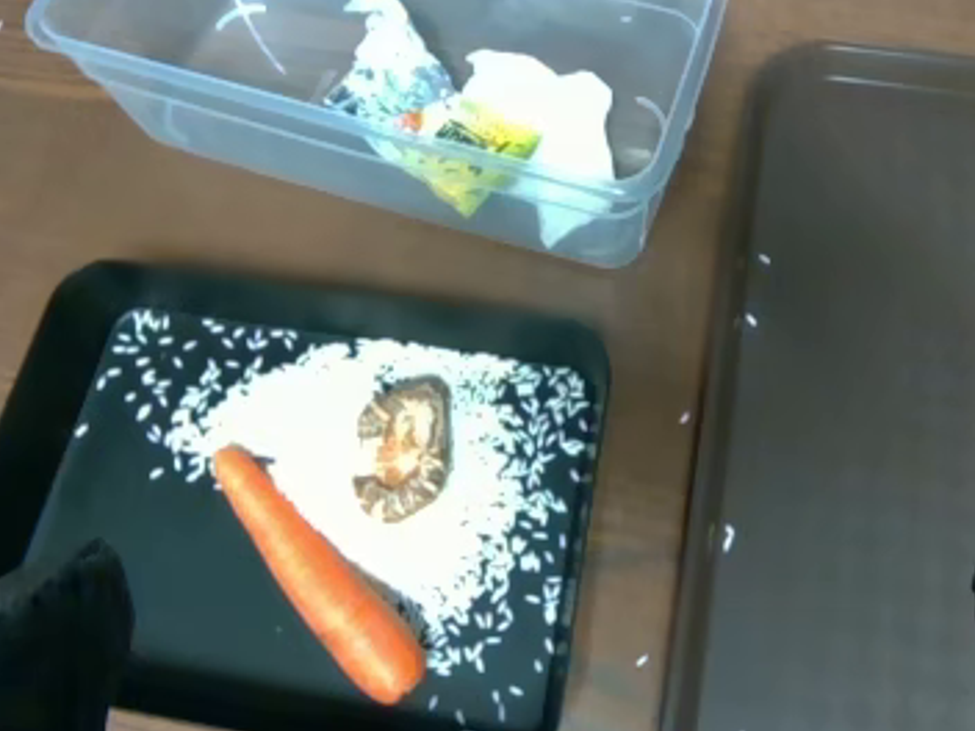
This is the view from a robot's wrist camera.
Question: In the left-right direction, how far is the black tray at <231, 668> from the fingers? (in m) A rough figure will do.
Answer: Close to 0.14 m to the left.

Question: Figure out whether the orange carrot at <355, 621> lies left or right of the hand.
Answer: Left, judging by the image.

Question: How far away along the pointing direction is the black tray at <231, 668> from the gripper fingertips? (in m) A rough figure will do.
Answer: Around 0.20 m to go.

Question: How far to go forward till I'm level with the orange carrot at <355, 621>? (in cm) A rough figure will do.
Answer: 19 cm along the approach axis.

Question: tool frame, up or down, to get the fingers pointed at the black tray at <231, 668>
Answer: Shift down.

